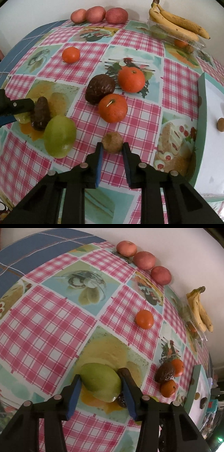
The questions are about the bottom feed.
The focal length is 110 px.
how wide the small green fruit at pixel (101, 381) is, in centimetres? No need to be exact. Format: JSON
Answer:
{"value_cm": 4}
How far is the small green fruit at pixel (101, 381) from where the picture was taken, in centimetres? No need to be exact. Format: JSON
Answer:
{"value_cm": 10}
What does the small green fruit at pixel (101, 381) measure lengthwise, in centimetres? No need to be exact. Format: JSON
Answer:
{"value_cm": 5}
